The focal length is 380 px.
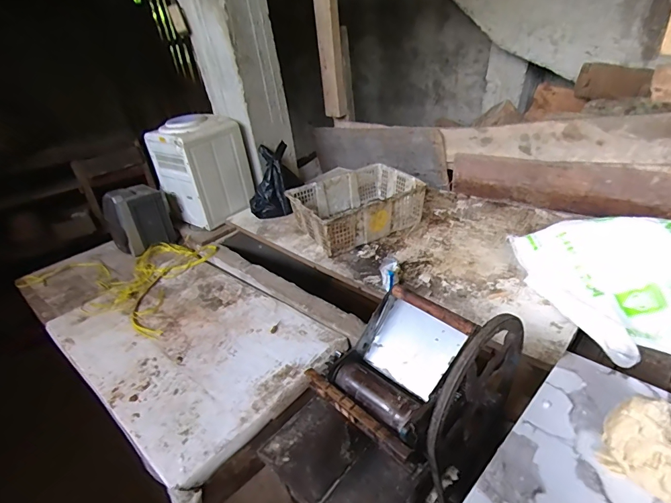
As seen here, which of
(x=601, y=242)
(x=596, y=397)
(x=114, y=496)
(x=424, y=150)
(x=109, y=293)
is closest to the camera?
(x=596, y=397)

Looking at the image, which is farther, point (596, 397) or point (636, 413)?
point (596, 397)

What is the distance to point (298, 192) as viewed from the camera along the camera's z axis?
1.57m

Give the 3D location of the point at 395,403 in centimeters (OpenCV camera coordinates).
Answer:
(9.4, 23.7, 59.7)

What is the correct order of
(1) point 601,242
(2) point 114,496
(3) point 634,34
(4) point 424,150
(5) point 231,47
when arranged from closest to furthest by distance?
(1) point 601,242
(2) point 114,496
(5) point 231,47
(4) point 424,150
(3) point 634,34

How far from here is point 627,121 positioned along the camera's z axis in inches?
50.17

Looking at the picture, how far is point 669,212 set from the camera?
1.29 m

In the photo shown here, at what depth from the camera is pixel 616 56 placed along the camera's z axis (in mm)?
2038

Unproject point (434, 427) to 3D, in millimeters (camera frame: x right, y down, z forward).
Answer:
(136, 241, 526)

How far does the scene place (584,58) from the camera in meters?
2.15

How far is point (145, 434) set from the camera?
2.943 feet

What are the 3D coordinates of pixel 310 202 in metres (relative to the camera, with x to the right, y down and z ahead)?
(-0.105, -0.208, 1.630)

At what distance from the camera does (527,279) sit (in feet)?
3.69

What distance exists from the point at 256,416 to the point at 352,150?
150.5 centimetres

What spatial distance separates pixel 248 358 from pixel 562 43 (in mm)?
2411

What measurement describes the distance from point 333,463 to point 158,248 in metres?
1.24

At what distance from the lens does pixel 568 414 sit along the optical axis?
56.1cm

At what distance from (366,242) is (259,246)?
1.878 feet

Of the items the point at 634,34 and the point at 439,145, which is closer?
the point at 439,145

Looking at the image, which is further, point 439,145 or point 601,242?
point 439,145

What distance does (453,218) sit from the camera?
5.061 feet

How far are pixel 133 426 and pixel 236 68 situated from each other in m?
1.37

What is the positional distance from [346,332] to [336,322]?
0.05m
